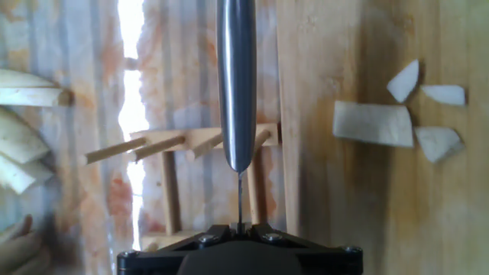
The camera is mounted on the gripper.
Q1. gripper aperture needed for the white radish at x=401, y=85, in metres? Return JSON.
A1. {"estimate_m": 0.02}

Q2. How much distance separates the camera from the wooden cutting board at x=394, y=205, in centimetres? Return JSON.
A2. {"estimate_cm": 31}

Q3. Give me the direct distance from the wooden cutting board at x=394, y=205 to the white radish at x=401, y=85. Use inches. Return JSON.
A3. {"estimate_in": 4}

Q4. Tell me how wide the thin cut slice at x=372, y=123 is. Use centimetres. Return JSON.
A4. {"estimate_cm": 3}

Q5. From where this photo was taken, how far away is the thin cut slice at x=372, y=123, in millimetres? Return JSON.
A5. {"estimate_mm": 295}

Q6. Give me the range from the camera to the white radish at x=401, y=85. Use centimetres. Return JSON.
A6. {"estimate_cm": 30}

